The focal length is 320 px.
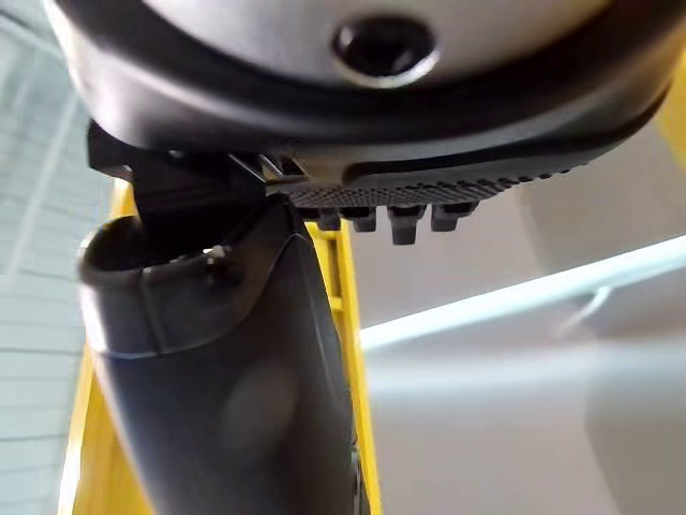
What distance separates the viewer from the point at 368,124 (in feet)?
0.176

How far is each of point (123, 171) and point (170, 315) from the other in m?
0.032

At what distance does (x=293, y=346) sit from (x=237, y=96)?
4.6 cm

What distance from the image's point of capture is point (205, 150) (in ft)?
0.192

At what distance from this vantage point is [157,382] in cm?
5.4

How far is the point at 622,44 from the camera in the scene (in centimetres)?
4.6

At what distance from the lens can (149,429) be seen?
0.183 ft

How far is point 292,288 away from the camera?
2.64 inches

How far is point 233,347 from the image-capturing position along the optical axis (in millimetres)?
57

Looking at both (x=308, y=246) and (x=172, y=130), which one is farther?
(x=308, y=246)

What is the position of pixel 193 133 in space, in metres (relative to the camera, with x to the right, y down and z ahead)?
(-0.026, -0.022, 0.054)

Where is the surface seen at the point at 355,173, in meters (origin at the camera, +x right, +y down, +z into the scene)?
(0.001, -0.019, 0.068)

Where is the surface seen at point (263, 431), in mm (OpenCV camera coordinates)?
(-16, 32, 61)

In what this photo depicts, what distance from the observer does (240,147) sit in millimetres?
58

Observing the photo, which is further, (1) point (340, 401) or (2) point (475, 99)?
(1) point (340, 401)

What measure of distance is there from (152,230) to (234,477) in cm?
4.8

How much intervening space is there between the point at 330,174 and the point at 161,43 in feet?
0.115

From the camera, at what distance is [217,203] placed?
0.060 metres
